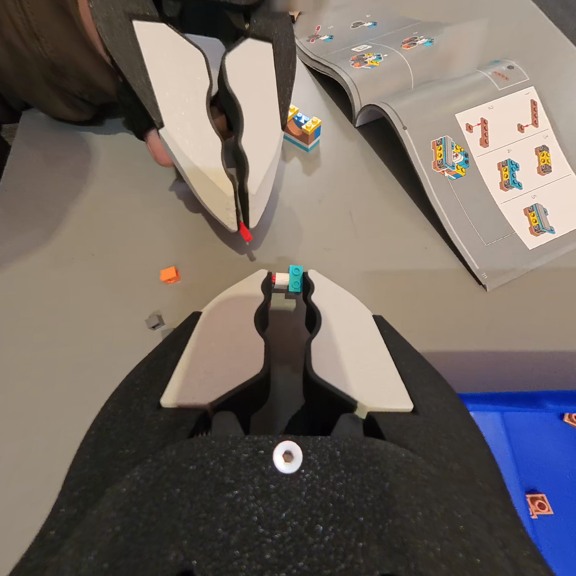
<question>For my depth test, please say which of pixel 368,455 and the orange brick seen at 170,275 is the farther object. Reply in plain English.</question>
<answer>Between pixel 368,455 and the orange brick seen at 170,275, the greater distance from the camera belongs to the orange brick seen at 170,275.</answer>
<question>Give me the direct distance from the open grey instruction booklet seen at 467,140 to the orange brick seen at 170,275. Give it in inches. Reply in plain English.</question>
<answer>The orange brick seen at 170,275 lies at a distance from the open grey instruction booklet seen at 467,140 of about 9.4 inches.</answer>
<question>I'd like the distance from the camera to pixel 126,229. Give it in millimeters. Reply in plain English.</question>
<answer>The distance from the camera to pixel 126,229 is 191 millimeters.</answer>
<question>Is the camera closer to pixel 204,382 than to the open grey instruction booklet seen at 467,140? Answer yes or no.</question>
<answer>yes</answer>
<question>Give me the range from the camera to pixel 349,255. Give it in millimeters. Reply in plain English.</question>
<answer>Pixel 349,255 lies at roughly 177 millimeters from the camera.</answer>
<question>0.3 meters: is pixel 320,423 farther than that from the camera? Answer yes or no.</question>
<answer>no</answer>
